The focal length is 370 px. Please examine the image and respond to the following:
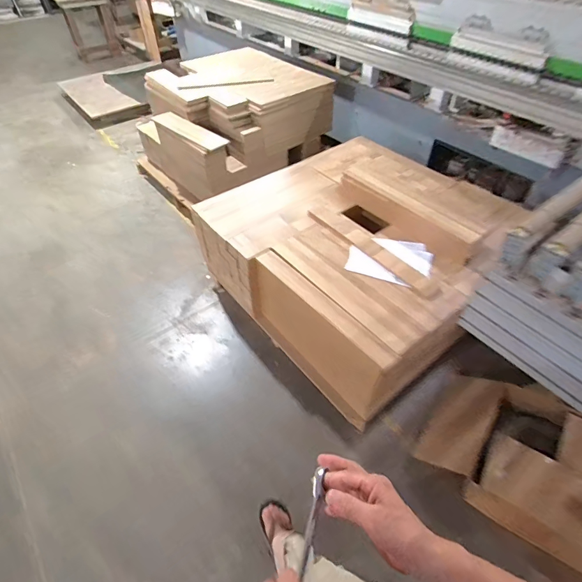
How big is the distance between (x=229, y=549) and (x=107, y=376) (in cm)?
95.8

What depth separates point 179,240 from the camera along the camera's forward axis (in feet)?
8.311

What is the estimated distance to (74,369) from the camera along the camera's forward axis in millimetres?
1782

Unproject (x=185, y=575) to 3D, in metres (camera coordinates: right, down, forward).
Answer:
(-0.352, 0.950, 1.235)

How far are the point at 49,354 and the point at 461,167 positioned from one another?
2.776m

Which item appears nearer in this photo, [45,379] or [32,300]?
[45,379]

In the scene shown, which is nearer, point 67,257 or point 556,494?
point 556,494

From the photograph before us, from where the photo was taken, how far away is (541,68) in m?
2.007

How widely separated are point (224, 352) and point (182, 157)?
4.545ft

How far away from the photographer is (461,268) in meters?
1.526

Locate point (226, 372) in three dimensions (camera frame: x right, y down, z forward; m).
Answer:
(-0.311, 0.395, 1.798)

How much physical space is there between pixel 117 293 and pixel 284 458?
4.394ft

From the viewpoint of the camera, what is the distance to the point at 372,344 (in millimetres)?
1223

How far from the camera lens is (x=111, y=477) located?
57.49 inches

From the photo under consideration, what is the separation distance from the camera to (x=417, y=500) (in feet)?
4.931

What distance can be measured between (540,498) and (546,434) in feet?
1.363

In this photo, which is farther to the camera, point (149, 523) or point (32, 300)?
point (32, 300)

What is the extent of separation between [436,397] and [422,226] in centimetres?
74.8

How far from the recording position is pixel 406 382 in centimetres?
149.3

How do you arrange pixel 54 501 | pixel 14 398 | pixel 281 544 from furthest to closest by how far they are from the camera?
pixel 14 398 > pixel 54 501 > pixel 281 544

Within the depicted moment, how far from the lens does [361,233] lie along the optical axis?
1595mm

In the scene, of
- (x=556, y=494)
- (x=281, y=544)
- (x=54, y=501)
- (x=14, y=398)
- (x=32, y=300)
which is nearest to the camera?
(x=281, y=544)

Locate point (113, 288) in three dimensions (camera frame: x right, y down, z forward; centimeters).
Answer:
(-103.9, -1.3, 217.3)
